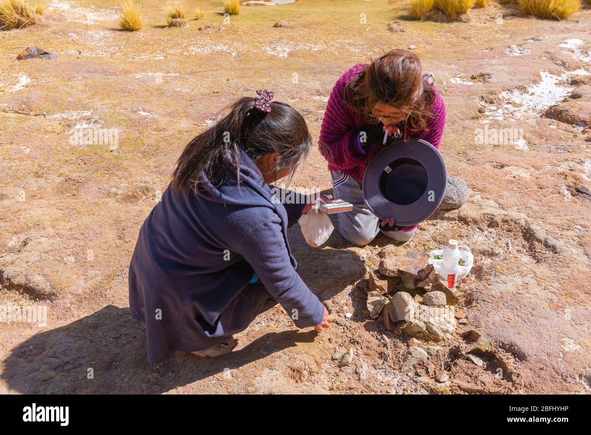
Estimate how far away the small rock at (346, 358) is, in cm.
218.4
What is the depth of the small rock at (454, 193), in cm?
313.3
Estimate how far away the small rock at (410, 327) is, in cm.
228.9
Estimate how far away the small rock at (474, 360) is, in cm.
213.3
